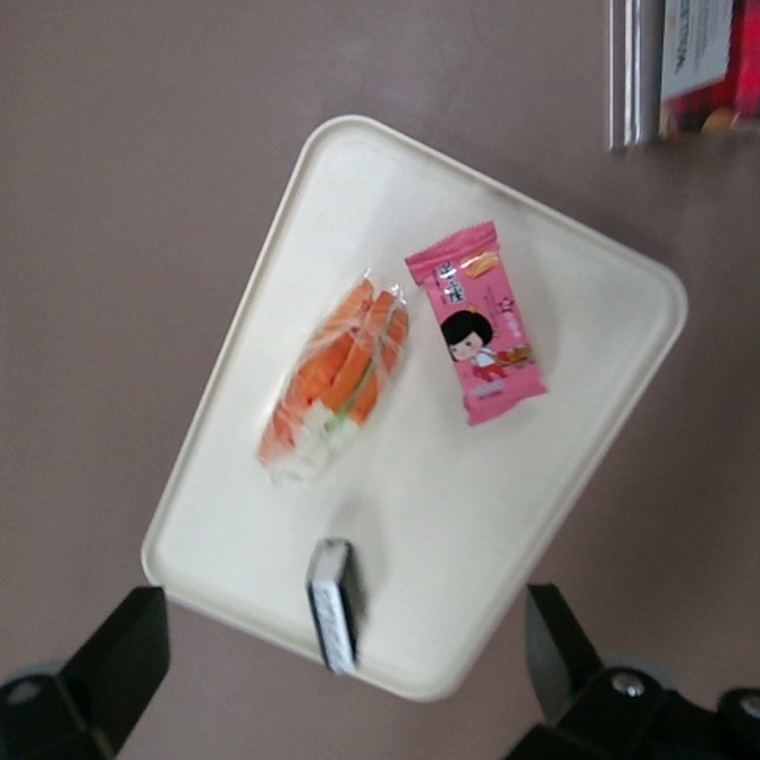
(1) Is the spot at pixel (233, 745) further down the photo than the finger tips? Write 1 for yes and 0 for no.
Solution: 1
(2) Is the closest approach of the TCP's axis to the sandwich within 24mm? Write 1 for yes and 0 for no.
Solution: 0
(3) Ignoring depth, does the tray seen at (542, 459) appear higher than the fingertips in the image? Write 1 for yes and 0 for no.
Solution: 1
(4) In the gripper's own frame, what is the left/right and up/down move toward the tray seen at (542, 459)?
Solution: right: 116mm / down: 38mm
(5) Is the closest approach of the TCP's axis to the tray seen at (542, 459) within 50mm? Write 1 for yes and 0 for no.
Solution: 0
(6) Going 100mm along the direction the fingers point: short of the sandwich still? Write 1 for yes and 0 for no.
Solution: 1
